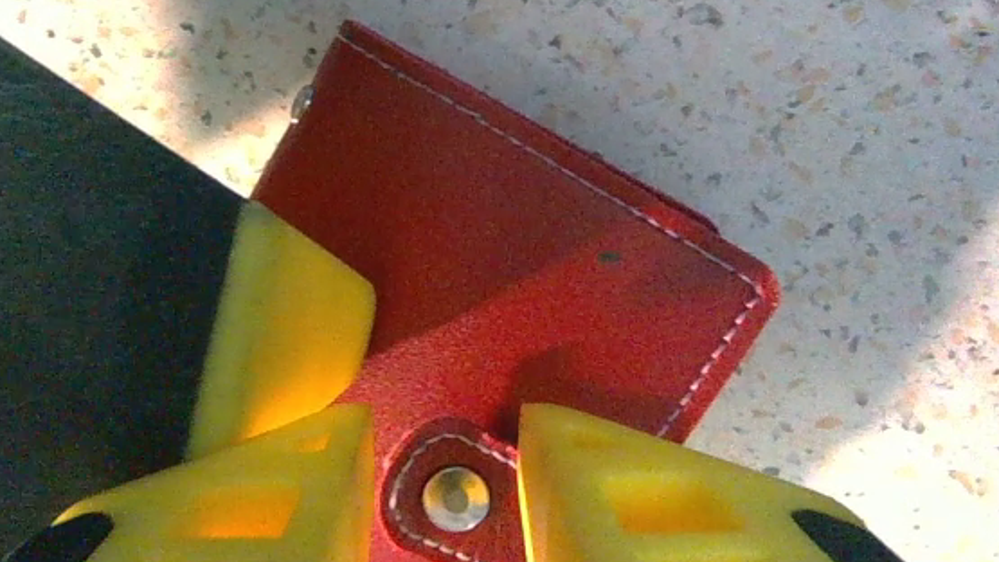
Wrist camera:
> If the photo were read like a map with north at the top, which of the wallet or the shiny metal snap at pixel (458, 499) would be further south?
the shiny metal snap
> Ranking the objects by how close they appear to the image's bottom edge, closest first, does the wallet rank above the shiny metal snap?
no
